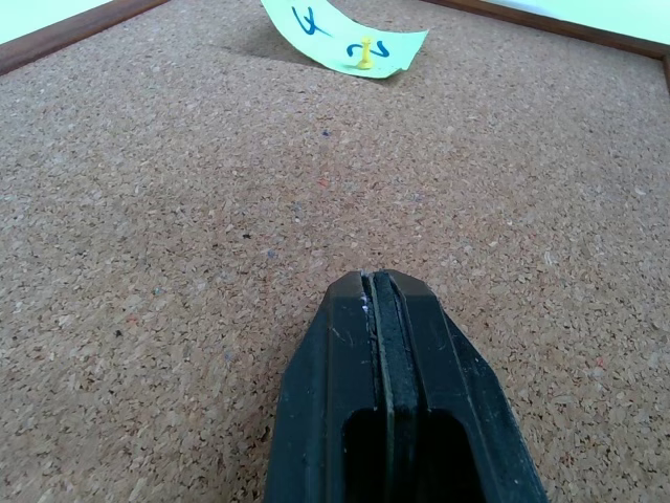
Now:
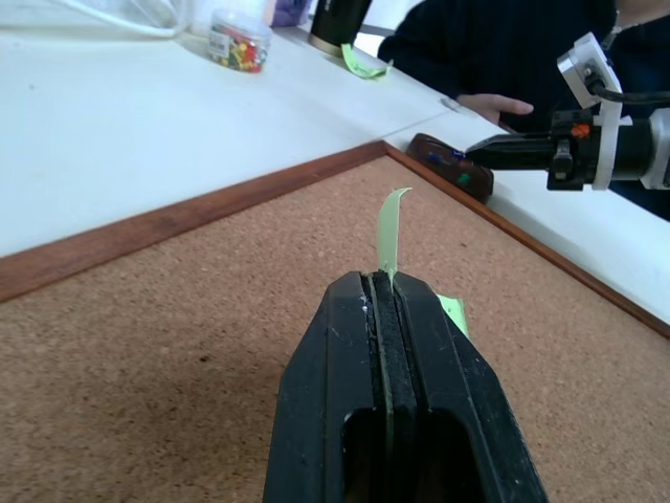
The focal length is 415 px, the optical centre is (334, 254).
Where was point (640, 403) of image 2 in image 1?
[579, 116]
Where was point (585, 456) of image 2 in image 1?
[497, 177]
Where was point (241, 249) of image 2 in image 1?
[50, 88]
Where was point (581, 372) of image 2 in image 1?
[503, 103]
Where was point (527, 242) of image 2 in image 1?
[443, 0]
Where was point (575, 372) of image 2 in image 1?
[494, 105]
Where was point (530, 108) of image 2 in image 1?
out of view
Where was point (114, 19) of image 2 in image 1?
out of view
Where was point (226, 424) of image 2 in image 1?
[17, 245]
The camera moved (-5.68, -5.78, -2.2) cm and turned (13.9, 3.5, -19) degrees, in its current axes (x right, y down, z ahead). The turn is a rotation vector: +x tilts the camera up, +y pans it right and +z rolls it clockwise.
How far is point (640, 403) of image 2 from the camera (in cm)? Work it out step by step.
In image 1: (579, 116)
Lens distortion: small
Corrected for the turn = (579, 116) rotated by (-13.9, -3.5, 19) degrees = (554, 299)
Shift in y = 299 − 403 = -104 px
Pixels from centre = 299 − 254 = 45 px
Depth = (focal length × move down − pixels from centre × move ahead) ÷ shift = (415 × (-5.78) − 45 × (-2.2)) ÷ (-104) = (-2398.7 − (-99)) ÷ (-104) = -2299.7 ÷ (-104) = 22.1 cm
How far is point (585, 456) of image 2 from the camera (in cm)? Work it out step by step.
In image 1: (497, 177)
Lens distortion: small
Corrected for the turn = (497, 177) rotated by (-13.9, -3.5, 19) degrees = (468, 329)
Shift in y = 329 − 456 = -127 px
Pixels from centre = 329 − 254 = 75 px
Depth = (focal length × move down − pixels from centre × move ahead) ÷ shift = (415 × (-5.78) − 75 × (-2.2)) ÷ (-127) = (-2398.7 − (-165)) ÷ (-127) = -2233.7 ÷ (-127) = 17.6 cm
